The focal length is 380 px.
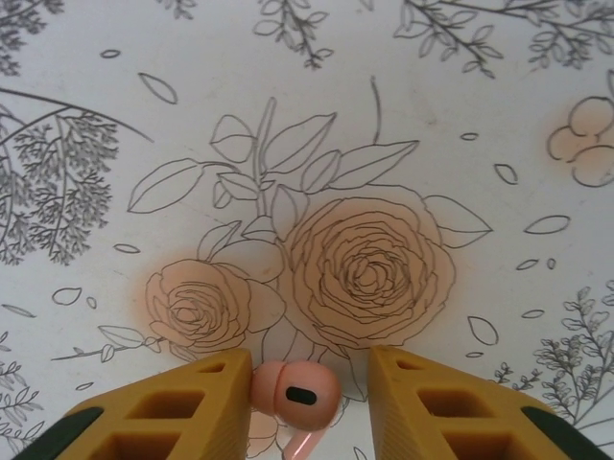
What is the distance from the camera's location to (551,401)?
9.3 centimetres

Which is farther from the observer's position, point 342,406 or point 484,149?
point 342,406

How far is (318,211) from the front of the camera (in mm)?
82

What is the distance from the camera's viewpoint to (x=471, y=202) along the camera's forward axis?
3.09 inches

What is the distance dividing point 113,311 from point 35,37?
0.062m

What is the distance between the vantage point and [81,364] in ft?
0.330

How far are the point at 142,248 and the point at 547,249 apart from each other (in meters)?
0.090

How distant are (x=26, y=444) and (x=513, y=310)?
0.141 meters

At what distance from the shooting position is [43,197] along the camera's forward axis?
8.6 cm

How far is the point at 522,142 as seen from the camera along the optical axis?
0.074 meters

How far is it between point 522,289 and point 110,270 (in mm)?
96

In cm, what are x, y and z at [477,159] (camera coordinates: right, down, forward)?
(3.4, -1.4, 7.6)

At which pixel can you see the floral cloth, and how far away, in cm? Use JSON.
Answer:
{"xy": [432, 115], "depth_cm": 7.4}

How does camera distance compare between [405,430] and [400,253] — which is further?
[400,253]

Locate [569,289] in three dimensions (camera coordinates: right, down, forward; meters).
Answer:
(0.058, 0.013, 0.083)

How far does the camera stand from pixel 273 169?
80 millimetres

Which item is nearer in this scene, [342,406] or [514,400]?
[514,400]

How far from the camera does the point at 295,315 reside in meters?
0.091
